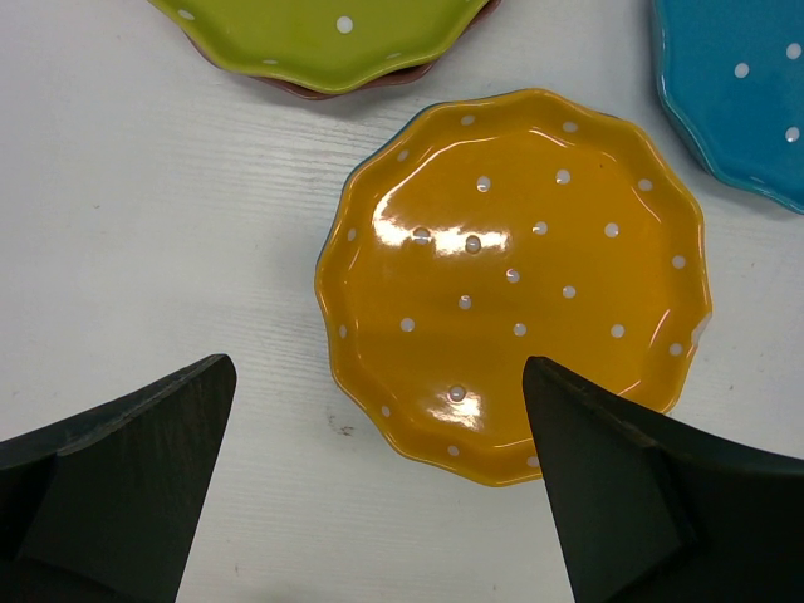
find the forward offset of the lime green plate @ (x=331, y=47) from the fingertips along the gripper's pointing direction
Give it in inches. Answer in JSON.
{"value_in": 6.2}
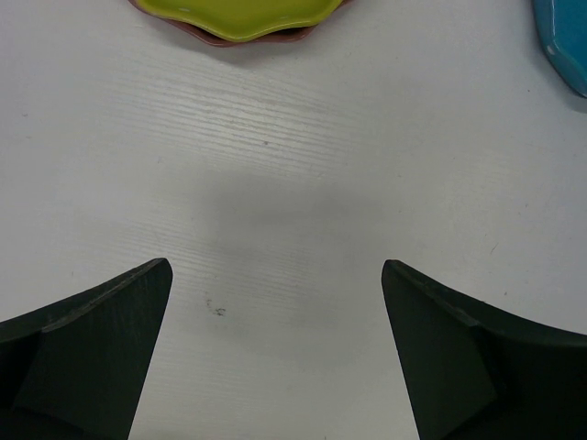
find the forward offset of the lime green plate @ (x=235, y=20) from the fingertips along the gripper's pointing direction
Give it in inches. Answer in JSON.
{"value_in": 5.6}
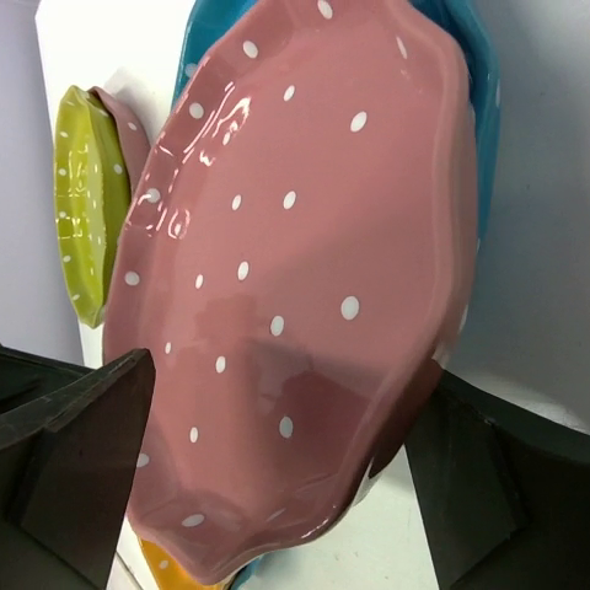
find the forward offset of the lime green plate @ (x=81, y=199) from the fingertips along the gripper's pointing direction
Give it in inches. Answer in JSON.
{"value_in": 11.0}
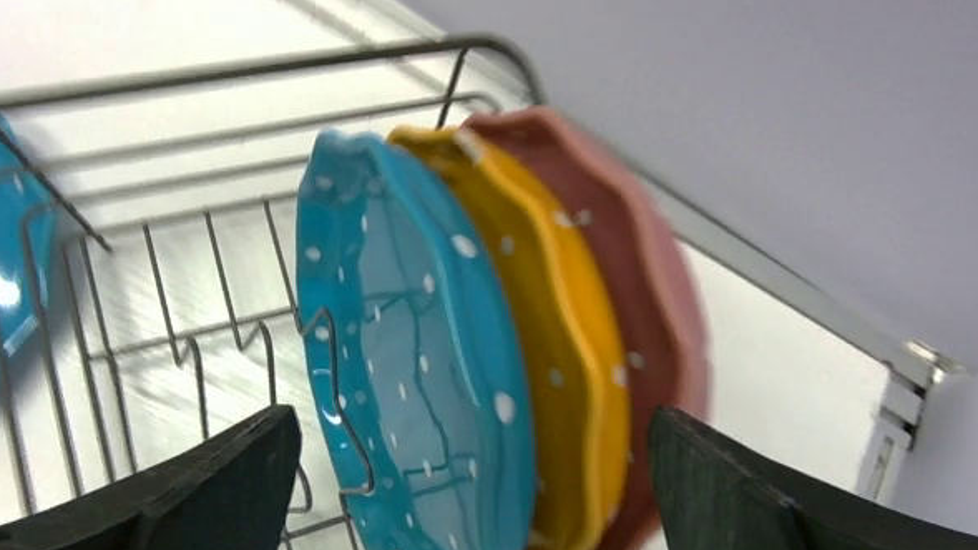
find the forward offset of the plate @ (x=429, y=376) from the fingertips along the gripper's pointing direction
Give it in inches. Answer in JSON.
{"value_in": 2.3}
